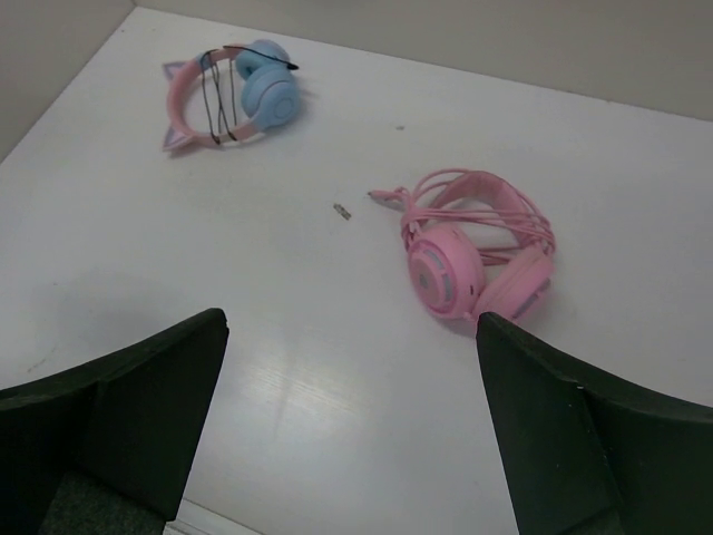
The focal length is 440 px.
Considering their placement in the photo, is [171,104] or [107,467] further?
[171,104]

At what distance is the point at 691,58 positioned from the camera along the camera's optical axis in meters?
0.562

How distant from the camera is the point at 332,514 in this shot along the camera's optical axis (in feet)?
1.457

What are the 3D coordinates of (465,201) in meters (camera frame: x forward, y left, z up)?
(0.585, -0.132, 0.084)

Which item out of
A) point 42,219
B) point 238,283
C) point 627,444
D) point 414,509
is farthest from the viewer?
point 42,219

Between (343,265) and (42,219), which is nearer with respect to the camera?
(343,265)

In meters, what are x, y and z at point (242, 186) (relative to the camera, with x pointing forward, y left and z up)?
(0.626, 0.178, 0.111)

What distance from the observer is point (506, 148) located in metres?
0.629

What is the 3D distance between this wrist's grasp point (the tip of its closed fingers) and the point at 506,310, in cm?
32.5

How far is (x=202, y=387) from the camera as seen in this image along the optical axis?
0.421 ft

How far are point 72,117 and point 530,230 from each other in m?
0.728

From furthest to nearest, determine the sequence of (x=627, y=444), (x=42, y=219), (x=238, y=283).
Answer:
(x=42, y=219) → (x=238, y=283) → (x=627, y=444)

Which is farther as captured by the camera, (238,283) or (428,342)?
(238,283)

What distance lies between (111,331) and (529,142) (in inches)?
24.44

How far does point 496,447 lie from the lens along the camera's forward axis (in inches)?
18.19

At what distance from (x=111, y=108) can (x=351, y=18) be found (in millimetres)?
416

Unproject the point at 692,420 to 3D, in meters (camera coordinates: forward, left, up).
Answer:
(0.058, -0.044, -0.021)

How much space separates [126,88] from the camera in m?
0.728

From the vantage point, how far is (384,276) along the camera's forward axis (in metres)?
0.554

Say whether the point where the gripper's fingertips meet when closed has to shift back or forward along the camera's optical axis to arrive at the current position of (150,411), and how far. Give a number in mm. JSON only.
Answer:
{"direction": "back", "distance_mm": 51}

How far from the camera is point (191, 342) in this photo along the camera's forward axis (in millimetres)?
119

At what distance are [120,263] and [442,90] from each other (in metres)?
0.535

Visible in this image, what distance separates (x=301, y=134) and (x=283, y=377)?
1.192 ft

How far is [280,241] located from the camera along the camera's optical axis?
58.5 cm

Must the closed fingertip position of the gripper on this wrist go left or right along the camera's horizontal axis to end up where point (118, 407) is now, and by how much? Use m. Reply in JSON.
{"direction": "left", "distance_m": 0.043}

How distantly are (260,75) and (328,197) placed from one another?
199mm

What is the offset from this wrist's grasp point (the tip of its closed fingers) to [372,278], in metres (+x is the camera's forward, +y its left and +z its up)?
(0.405, -0.014, 0.002)
